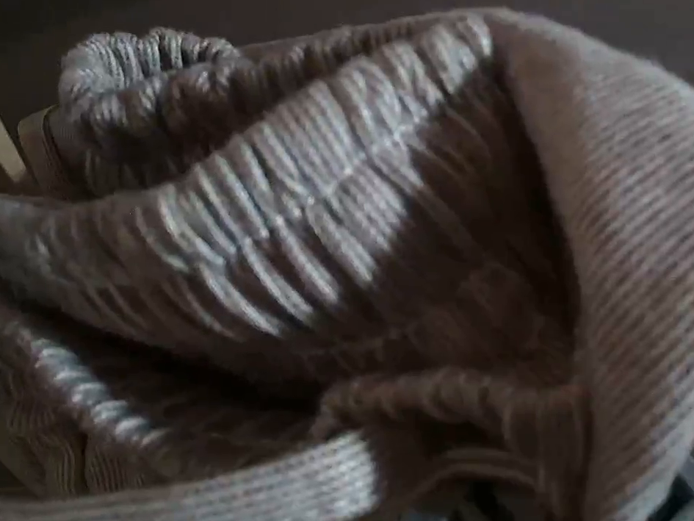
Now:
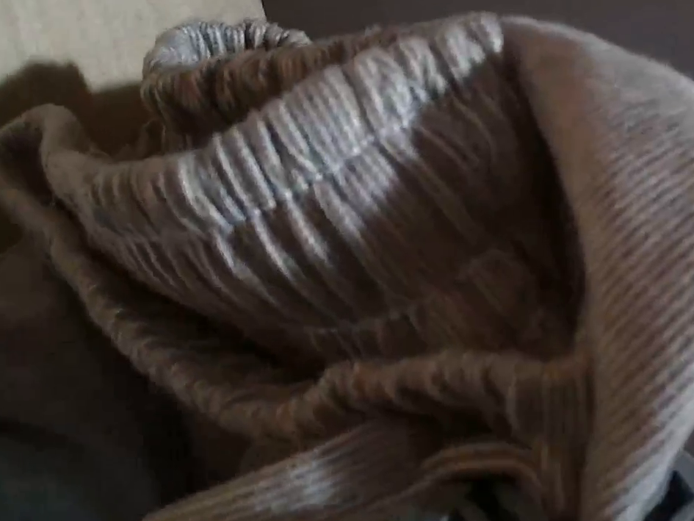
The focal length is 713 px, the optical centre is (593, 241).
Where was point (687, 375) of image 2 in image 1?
moved
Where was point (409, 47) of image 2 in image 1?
moved
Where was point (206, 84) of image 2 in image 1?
moved
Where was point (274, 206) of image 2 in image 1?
moved
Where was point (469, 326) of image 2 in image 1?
moved
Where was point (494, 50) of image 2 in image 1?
moved
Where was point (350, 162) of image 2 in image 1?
moved
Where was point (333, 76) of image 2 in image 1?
moved
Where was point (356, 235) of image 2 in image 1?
moved
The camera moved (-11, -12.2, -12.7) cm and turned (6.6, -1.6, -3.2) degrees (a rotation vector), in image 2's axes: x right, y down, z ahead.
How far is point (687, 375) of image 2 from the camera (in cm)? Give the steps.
Same point in image 1: it moved, so can't triangulate
Depth by eye ≈ 9.4 cm
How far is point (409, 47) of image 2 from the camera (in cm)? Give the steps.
Same point in image 1: it moved, so can't triangulate
Depth by eye ≈ 11.8 cm
